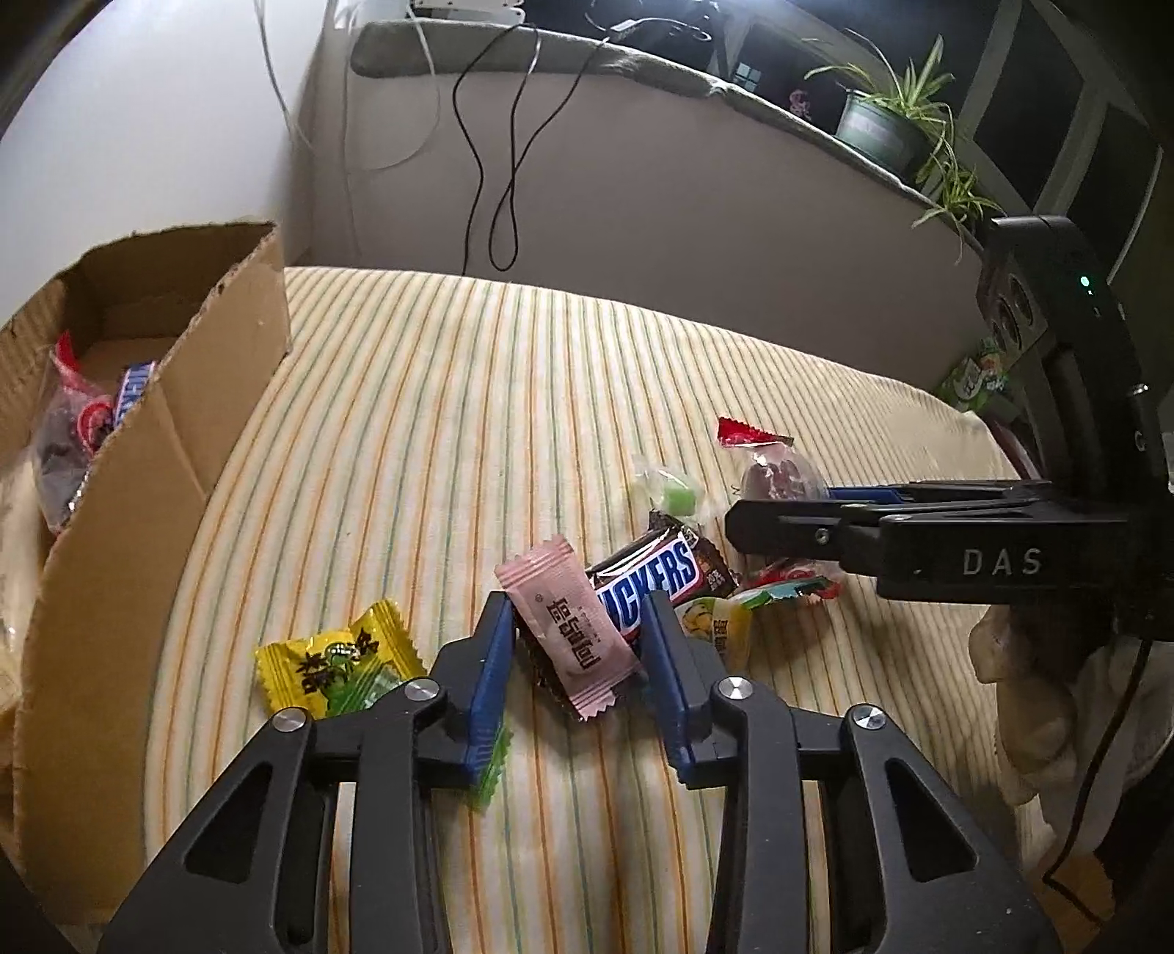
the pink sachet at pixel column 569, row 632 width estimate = 2.0 cm
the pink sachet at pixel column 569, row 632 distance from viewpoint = 11.3 cm
